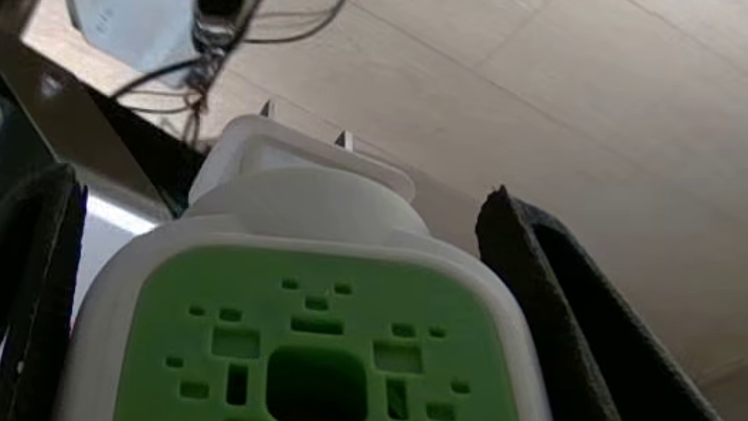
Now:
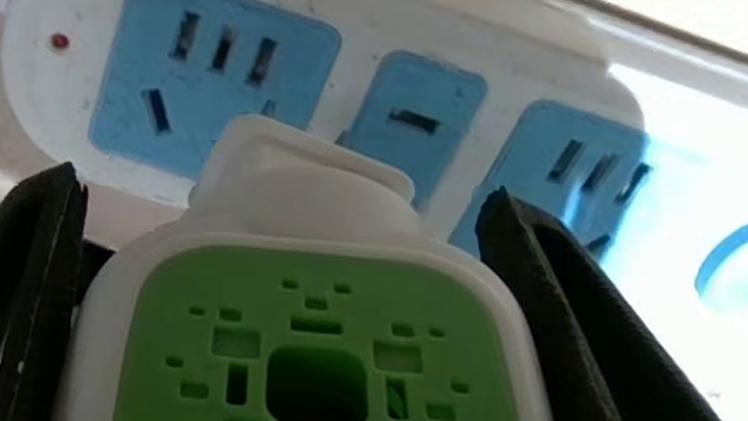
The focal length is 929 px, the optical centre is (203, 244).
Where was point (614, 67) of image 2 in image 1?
out of view
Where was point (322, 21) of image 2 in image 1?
out of view
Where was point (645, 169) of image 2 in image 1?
out of view
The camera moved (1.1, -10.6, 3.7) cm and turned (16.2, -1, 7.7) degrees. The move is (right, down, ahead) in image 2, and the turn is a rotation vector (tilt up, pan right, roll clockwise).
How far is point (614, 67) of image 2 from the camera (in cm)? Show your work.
Match in image 1: out of view, so can't triangulate
Estimated depth ~ 15.0 cm
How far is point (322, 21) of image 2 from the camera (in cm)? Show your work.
Match in image 1: out of view, so can't triangulate
Estimated depth ~ 15.0 cm
